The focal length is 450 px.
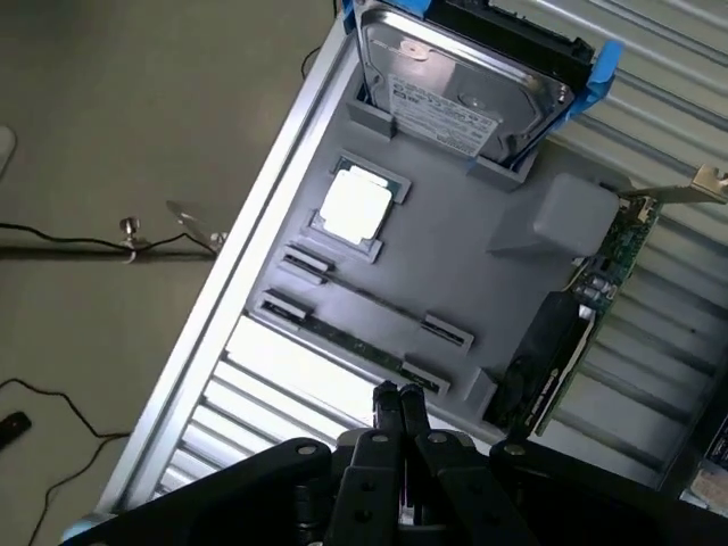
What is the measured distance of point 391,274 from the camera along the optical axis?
324 mm

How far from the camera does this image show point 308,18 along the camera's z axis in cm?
119.6

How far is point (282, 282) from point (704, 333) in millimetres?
306

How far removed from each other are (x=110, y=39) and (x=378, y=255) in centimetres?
135.1

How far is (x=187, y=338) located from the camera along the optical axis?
0.34 meters

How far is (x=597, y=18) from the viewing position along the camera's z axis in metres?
0.32

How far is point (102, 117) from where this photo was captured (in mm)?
1251

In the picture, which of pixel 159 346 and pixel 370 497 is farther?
pixel 159 346

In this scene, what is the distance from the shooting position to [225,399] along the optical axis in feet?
1.13

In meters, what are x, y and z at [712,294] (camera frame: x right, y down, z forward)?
(0.249, 0.011, 0.316)

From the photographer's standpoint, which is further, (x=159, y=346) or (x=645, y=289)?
(x=159, y=346)

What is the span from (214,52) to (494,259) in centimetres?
119.6

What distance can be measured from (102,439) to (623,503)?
1478 millimetres

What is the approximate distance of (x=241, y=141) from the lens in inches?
47.66

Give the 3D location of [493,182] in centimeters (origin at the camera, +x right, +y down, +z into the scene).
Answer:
(8.9, -6.6, 30.8)

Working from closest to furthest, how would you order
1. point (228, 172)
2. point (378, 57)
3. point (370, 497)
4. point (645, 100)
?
point (370, 497), point (378, 57), point (645, 100), point (228, 172)

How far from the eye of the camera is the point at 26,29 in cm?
127.6

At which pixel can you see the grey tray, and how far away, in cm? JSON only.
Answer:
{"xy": [478, 274], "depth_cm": 31.9}
